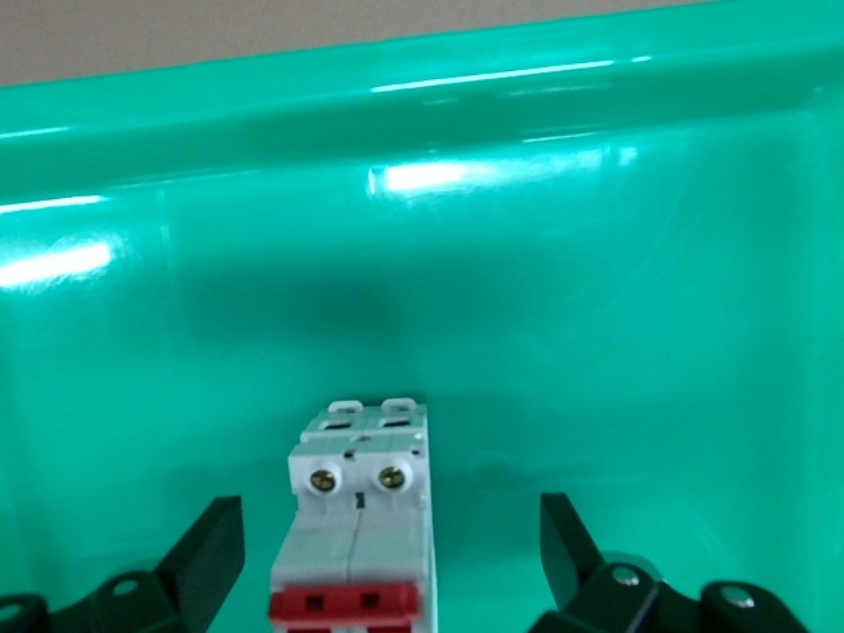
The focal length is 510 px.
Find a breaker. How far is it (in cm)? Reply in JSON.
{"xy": [352, 567], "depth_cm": 11.4}
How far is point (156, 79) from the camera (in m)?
0.129
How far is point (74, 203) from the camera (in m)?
0.161
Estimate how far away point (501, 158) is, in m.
0.157
